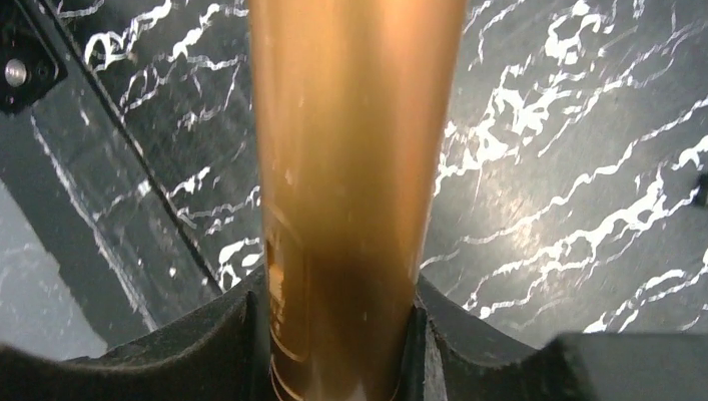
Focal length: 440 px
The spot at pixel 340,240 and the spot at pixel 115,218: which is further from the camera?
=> spot at pixel 115,218
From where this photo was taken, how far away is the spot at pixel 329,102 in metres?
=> 0.081
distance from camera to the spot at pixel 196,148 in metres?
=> 0.355
